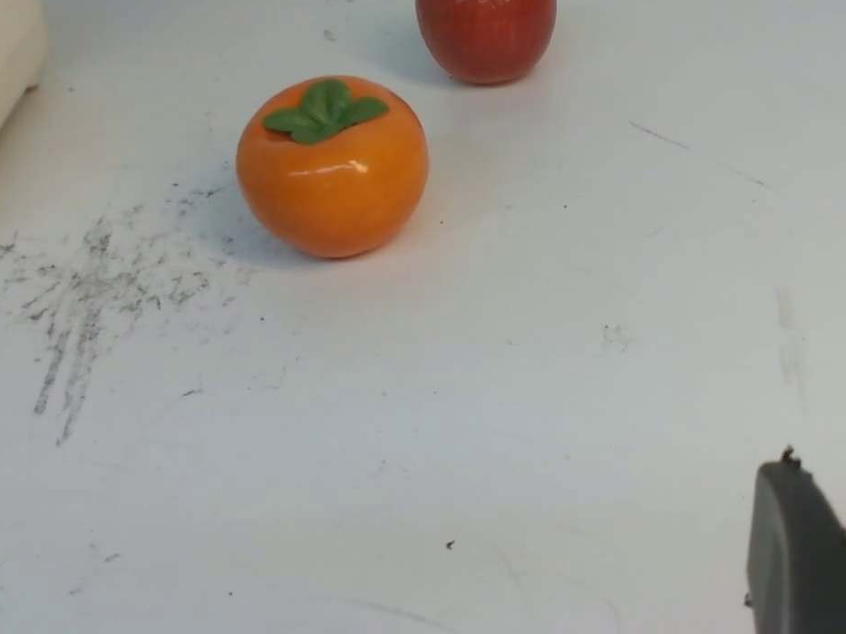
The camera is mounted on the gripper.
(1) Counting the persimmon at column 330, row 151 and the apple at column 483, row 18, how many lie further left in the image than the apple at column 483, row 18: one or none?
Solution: one
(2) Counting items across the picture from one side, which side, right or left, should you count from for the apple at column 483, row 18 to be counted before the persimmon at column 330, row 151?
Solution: right
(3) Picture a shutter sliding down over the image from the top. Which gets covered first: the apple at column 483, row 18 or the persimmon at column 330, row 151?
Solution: the apple
